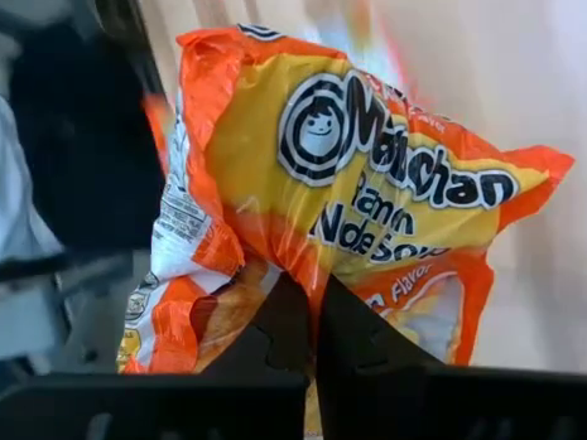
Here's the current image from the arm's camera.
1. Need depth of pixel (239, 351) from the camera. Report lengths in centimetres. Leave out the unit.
6.4
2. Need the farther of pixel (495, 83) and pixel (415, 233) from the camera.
pixel (495, 83)
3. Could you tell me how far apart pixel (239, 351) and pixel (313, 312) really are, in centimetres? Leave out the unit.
2.4
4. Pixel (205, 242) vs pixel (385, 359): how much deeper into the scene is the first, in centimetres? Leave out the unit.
3.2
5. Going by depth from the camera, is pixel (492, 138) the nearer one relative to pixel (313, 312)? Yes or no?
no
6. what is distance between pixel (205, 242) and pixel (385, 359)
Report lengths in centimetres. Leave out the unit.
5.0
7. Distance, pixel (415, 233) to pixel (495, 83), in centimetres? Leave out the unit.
19.0
